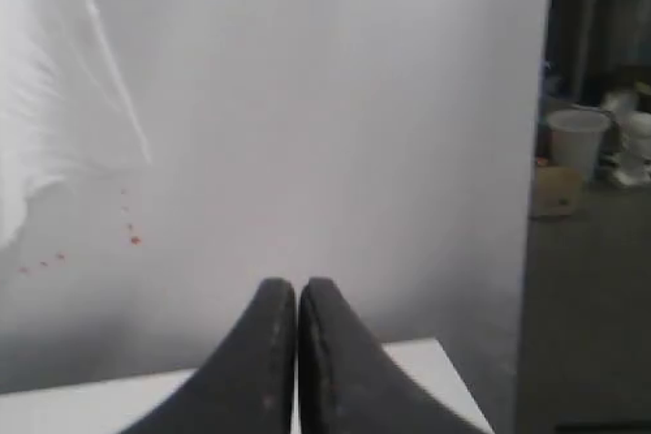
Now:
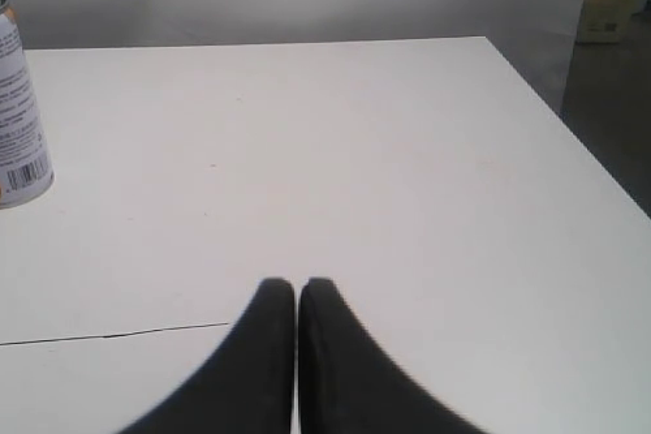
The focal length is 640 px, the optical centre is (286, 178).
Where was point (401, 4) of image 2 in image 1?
[359, 310]
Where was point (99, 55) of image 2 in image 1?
[82, 398]
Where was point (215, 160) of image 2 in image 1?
out of view
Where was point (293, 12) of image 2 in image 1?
hidden
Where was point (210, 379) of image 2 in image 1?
on the gripper
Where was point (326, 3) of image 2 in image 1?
hidden
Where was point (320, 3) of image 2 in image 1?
hidden
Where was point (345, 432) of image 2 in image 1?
on the gripper
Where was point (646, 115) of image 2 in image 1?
[611, 295]
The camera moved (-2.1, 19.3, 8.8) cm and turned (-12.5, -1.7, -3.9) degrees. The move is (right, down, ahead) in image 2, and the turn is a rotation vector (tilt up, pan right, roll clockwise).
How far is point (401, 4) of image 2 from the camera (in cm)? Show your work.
In image 1: (359, 310)
Lens distortion: small
With the camera's turn undone = (359, 310) rotated by (12.5, 1.7, 3.9) degrees = (372, 174)
Parallax in y = 174 - 4 = 170 px
Pixels from centre = 174 - 178 = -4 px
Depth = (focal length · move down - pixels from centre · move ahead) / parallax = (640 · 19.3 - (-4) · 8.8) / 170 = (12352 - (-35.2)) / 170 = 12387.2 / 170 = 72.9 cm
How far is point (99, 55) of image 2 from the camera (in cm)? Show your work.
In image 1: (82, 398)
Lens distortion: small
With the camera's turn undone = (82, 398) rotated by (12.5, 1.7, 3.9) degrees = (103, 237)
Parallax in y = 237 - 55 = 182 px
Pixels from centre = 237 - 178 = 59 px
Depth = (focal length · move down - pixels from centre · move ahead) / parallax = (640 · 19.3 - 59 · 8.8) / 182 = (12352 - 519.2) / 182 = 11832.8 / 182 = 65.0 cm
